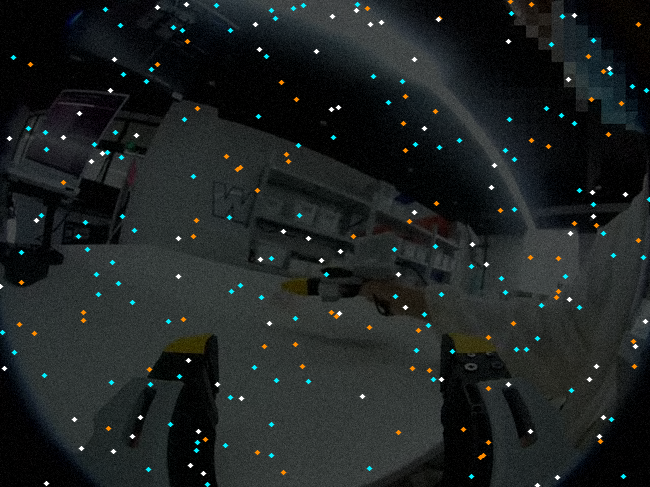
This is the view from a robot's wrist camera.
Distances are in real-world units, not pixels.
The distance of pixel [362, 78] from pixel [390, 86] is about 40 cm.
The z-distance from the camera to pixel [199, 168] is 243 cm.
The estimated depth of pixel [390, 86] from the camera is 224 cm.
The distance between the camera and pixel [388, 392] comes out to 19 cm.
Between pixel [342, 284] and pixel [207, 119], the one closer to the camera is pixel [342, 284].
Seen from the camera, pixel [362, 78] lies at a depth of 222 cm.
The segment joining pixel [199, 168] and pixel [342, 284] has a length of 296 cm.
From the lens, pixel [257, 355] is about 22 cm away.
